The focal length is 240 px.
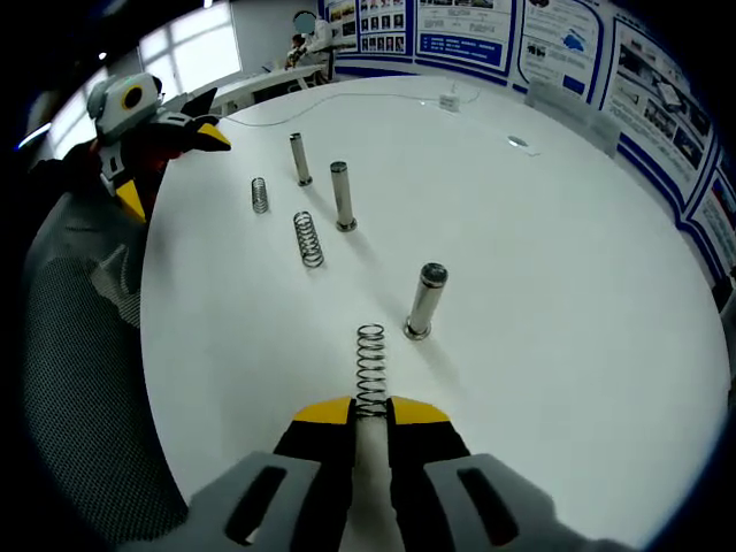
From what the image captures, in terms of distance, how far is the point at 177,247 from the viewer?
7.77 inches

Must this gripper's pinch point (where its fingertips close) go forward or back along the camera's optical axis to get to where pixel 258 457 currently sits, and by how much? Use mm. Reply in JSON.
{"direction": "back", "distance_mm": 74}

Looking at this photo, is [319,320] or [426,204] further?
[426,204]

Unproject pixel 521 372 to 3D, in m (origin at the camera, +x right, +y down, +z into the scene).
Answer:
(0.095, 0.057, 0.126)

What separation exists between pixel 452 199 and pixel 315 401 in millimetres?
209

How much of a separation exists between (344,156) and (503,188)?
19.4cm

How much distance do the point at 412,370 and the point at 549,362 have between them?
98mm

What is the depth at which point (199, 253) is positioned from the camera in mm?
190

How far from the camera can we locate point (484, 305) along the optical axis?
154 millimetres

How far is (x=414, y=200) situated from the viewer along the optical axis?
217mm

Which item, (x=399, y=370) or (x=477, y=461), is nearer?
(x=477, y=461)

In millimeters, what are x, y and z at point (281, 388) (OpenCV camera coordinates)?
(-54, 62, 127)

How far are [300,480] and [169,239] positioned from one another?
0.949ft

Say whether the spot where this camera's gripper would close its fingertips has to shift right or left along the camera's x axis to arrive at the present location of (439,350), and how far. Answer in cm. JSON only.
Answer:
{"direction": "right", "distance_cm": 3.7}

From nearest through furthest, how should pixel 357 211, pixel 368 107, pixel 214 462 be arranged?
1. pixel 214 462
2. pixel 357 211
3. pixel 368 107

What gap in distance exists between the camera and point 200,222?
0.710 ft

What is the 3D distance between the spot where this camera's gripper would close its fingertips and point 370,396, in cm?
0.5

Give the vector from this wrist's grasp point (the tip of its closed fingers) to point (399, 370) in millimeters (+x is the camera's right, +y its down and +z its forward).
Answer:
(12, -11, 7)

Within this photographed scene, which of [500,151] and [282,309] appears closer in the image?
[282,309]

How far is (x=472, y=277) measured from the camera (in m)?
0.167

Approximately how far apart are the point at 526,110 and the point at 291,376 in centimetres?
94.6

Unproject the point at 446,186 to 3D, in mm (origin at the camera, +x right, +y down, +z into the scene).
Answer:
(77, -101, 231)

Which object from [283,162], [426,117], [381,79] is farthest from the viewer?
[381,79]

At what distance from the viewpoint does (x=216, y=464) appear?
3.72 inches

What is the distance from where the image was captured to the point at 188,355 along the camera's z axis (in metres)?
0.135

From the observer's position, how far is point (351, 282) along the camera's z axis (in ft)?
0.548

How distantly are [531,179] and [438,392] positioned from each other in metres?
0.296
